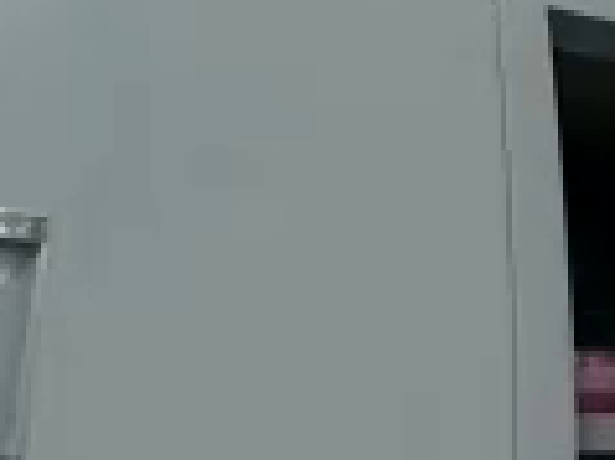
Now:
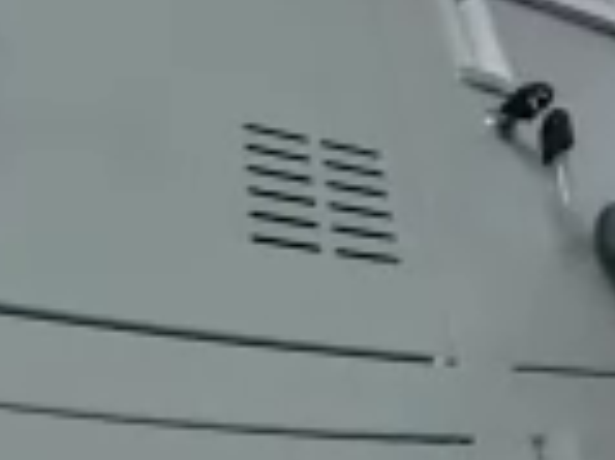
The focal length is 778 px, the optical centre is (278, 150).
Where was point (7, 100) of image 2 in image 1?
out of view
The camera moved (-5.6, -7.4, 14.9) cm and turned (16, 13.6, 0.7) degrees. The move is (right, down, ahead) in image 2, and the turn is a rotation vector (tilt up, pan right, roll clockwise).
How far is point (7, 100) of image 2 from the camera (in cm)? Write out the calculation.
In image 1: out of view, so can't triangulate
Depth ≈ 28.6 cm
